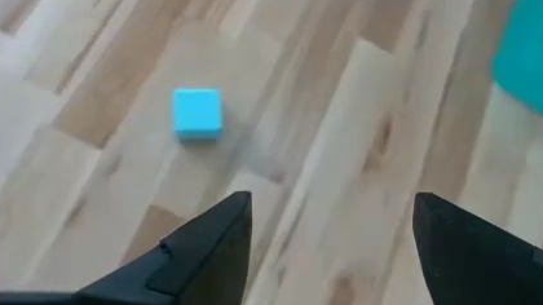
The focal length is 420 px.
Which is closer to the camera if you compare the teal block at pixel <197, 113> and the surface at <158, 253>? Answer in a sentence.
Out of the teal block at pixel <197, 113> and the surface at <158, 253>, closest to the camera is the surface at <158, 253>.
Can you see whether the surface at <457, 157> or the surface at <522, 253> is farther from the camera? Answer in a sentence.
Of the surface at <457, 157> and the surface at <522, 253>, the more remote from the camera is the surface at <457, 157>.
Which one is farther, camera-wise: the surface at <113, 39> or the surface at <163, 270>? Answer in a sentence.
Of the two, the surface at <113, 39> and the surface at <163, 270>, the farther is the surface at <113, 39>.
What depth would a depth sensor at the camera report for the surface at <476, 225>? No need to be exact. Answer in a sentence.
From the lens, the surface at <476, 225> is about 8 centimeters away.
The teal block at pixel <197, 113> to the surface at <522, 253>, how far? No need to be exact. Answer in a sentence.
The real-world distance between the teal block at pixel <197, 113> and the surface at <522, 253> is approximately 24 centimeters.
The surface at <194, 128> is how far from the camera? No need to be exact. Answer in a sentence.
In this image, the depth of the surface at <194, 128> is roughly 28 centimeters.
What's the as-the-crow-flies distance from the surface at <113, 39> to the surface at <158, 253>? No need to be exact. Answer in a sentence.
The direct distance between the surface at <113, 39> and the surface at <158, 253> works out to 28 centimeters.
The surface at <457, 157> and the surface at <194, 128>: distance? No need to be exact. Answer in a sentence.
The estimated distance from the surface at <194, 128> to the surface at <457, 157> is 22 centimeters.
